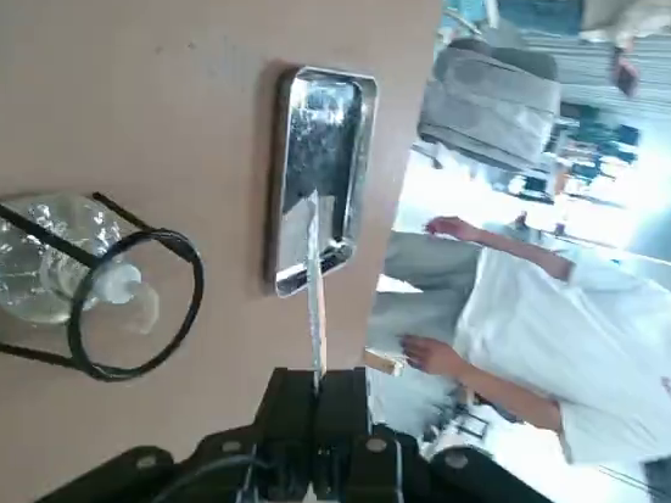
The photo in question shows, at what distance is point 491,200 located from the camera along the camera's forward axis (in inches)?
217.00

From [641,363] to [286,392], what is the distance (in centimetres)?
113.6

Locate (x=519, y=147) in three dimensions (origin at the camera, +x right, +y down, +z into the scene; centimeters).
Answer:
(63.9, -36.0, 160.9)

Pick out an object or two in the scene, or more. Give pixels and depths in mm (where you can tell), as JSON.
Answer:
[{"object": "person", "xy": [565, 313], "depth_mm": 1075}, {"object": "ring", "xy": [140, 303]}, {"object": "mesh", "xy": [313, 274]}]

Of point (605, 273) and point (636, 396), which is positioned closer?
point (636, 396)

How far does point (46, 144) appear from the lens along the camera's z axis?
0.988ft

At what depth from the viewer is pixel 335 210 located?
665mm

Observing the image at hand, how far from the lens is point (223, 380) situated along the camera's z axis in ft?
1.77

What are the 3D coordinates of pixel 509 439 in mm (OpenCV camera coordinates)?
(2021, 2177, 5406)

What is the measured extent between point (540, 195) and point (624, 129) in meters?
1.20

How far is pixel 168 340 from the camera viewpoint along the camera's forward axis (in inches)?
17.49

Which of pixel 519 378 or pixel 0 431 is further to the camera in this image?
pixel 519 378

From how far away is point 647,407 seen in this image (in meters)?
0.99

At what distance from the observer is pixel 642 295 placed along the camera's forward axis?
1.08 m

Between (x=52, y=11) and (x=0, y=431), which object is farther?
(x=0, y=431)

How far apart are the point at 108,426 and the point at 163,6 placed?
34.4cm

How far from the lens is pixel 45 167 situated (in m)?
0.30

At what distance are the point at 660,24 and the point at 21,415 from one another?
330.3 centimetres
